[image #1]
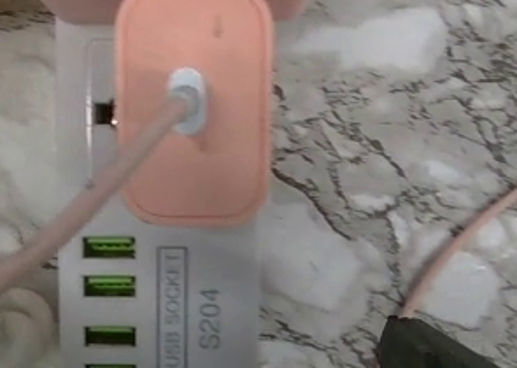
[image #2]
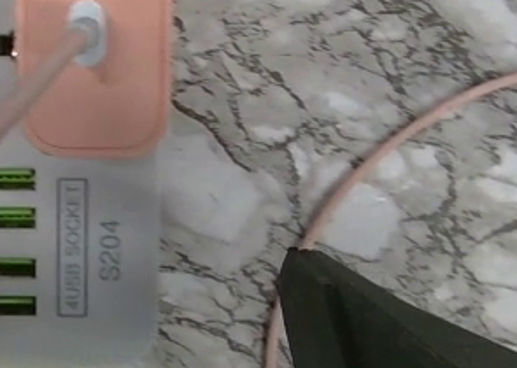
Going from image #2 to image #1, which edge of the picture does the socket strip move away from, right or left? Left
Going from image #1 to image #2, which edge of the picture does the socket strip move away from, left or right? Right
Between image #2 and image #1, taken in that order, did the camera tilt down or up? Up
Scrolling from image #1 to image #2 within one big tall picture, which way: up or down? Down
